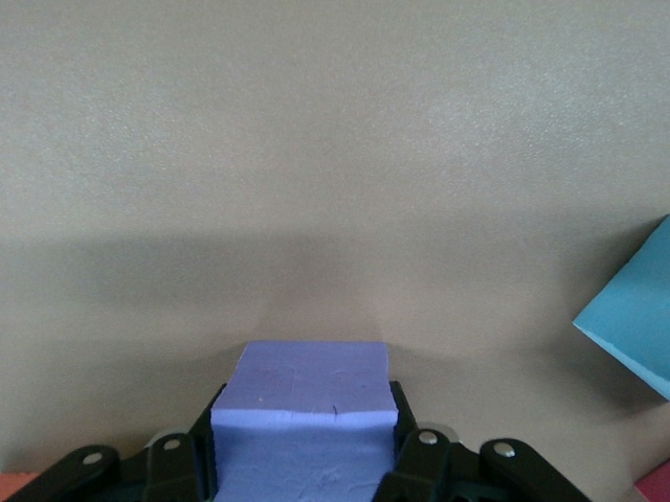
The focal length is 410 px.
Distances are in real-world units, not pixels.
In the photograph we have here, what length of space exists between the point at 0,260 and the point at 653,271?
27.0 cm

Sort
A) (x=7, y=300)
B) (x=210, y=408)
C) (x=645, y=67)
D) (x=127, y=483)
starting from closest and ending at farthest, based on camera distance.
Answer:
(x=127, y=483) < (x=210, y=408) < (x=645, y=67) < (x=7, y=300)

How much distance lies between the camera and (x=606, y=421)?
179 millimetres

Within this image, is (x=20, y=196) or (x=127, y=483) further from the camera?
(x=20, y=196)

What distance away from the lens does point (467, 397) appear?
180mm

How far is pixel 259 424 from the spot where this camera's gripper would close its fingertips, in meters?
0.042

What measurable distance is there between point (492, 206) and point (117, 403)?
0.189 metres

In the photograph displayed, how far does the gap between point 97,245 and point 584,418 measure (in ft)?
0.748

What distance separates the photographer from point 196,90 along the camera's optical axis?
0.533ft

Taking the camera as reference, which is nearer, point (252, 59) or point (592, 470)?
point (252, 59)

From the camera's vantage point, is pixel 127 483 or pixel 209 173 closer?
pixel 127 483

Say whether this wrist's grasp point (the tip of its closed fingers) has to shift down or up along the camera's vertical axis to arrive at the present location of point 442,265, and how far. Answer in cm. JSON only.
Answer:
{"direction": "up", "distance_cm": 5.4}

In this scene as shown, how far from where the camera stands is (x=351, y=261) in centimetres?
17.1

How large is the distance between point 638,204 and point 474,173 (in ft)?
0.224

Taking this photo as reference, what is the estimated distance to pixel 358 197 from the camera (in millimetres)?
167

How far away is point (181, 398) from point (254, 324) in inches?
1.99

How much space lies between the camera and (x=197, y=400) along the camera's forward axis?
0.605 feet

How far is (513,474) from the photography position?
96 millimetres

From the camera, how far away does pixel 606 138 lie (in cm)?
16.0

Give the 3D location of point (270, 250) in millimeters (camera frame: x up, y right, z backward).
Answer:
(1, -28, -172)

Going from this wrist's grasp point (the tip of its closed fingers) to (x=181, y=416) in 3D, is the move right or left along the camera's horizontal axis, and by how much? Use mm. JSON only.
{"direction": "left", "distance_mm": 61}

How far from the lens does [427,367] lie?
0.178m

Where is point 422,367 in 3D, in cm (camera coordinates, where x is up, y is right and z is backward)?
(-5.1, 3.7, -17.8)

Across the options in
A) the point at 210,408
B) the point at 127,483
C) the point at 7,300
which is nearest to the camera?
the point at 127,483

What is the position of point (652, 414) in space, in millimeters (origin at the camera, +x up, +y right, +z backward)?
(-72, 140, -178)

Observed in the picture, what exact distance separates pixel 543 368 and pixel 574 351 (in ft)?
0.048

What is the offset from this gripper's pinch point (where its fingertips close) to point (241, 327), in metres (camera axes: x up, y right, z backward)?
(0.027, -0.031, -0.014)
